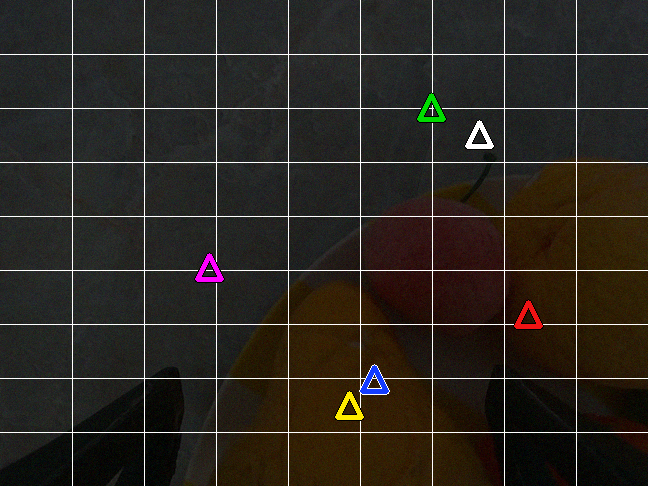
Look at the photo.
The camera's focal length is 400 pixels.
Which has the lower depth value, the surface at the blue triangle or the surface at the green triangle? The surface at the blue triangle
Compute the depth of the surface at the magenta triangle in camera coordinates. 0.136 meters
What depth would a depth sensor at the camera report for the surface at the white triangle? 0.163 meters
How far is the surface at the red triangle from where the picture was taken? 0.107 meters
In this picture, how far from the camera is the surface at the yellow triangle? 0.081 meters
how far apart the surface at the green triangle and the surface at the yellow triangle 0.127 meters
